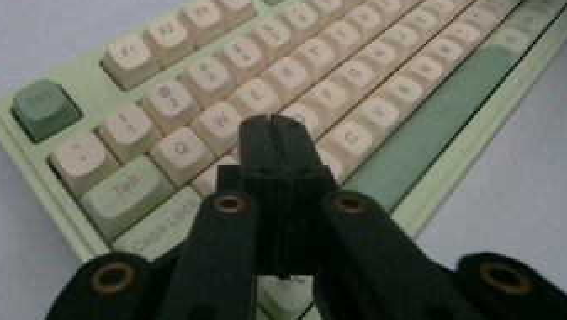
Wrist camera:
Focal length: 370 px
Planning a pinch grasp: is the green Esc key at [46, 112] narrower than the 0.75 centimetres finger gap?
no
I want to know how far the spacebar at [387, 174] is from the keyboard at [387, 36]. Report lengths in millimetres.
It's about 75 millimetres.
